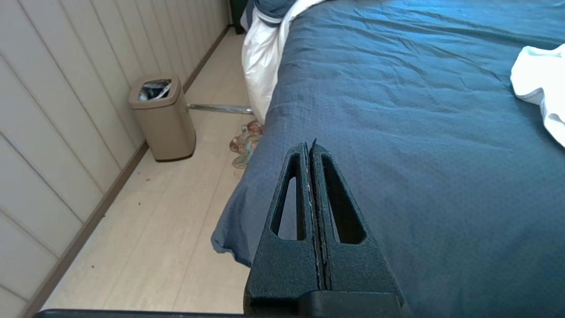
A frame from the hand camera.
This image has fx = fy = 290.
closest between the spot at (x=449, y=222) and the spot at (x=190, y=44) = The spot at (x=449, y=222).
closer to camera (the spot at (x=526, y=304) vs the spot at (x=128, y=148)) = The spot at (x=526, y=304).
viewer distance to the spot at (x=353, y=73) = 502 mm.
